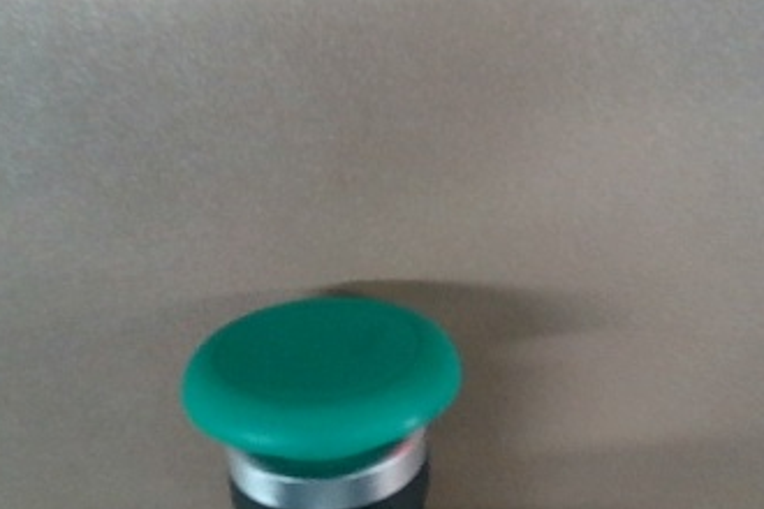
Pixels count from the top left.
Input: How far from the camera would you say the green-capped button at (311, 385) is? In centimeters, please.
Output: 12.6 cm
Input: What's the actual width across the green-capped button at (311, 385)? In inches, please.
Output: 1.5 in
